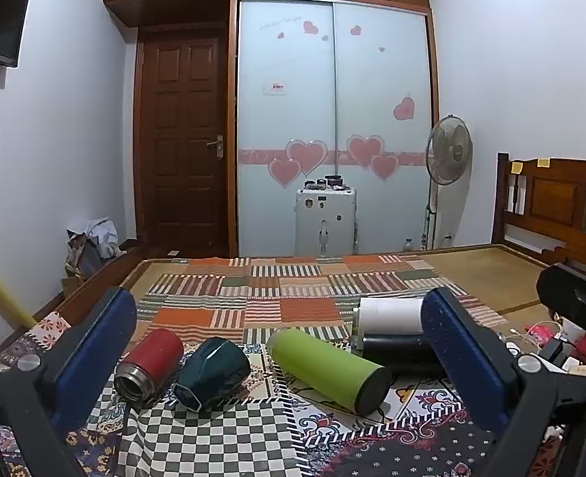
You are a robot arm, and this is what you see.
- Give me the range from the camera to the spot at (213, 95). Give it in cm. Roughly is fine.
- Approx. 269 centimeters.
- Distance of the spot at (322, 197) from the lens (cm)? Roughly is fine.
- Approx. 203 centimeters.
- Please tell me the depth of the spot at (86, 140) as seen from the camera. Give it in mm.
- Approx. 1968 millimeters.
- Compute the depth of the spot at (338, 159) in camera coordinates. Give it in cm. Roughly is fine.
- Approx. 238 centimeters.
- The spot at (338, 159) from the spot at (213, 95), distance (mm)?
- Approx. 1246 millimeters.
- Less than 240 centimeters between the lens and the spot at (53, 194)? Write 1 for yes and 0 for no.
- 1
